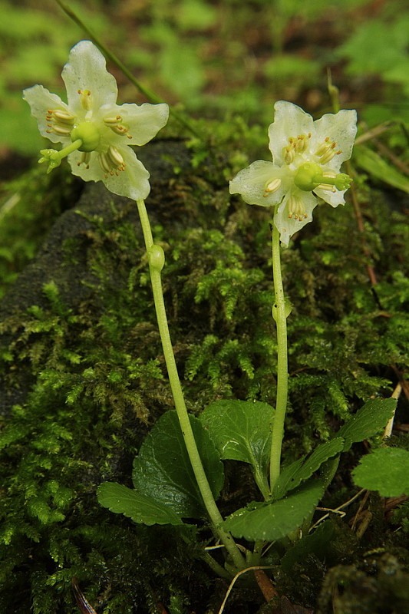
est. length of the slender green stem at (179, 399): 0.049 m
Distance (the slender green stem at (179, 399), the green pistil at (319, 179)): 0.033 m
